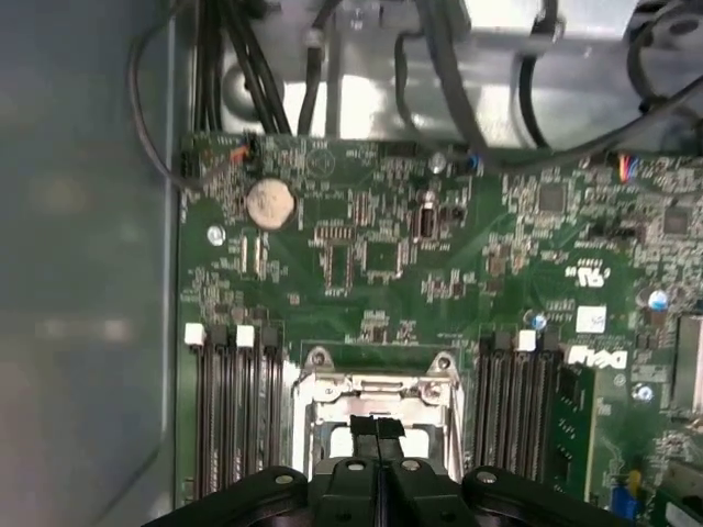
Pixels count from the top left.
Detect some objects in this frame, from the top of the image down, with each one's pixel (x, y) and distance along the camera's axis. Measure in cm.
- black cable: [232, 23]; 19.0 cm
- black cable: [547, 23]; 10.8 cm
- black cable: [435, 25]; 11.7 cm
- black cable: [314, 59]; 20.2 cm
- black cable: [261, 67]; 19.5 cm
- black cable: [639, 81]; 18.1 cm
- green motherboard: [557, 299]; 19.7 cm
- black ram slot: [252, 358]; 19.1 cm
- black ram slot: [483, 361]; 19.4 cm
- black ram slot: [547, 361]; 19.3 cm
- black ram slot: [204, 455]; 19.4 cm
- black ram slot: [272, 455]; 19.6 cm
- black ram slot: [503, 455]; 19.8 cm
- black ram slot: [229, 471]; 19.5 cm

